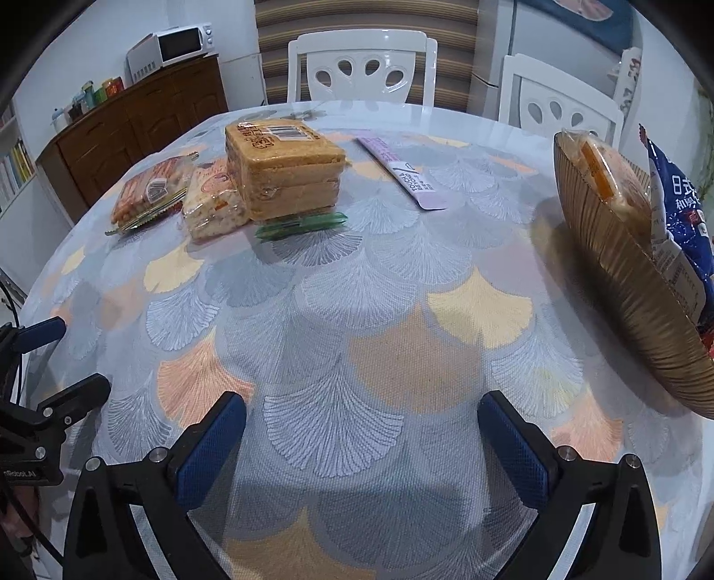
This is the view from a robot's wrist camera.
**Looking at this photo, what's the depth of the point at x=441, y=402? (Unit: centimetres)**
10.6 cm

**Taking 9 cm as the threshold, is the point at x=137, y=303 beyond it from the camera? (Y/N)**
Y

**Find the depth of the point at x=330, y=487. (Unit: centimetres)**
8.9 cm

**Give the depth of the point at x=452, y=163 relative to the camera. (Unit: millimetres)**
213 mm

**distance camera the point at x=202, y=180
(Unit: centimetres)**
15.8 cm

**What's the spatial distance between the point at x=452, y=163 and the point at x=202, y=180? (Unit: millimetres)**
209 mm

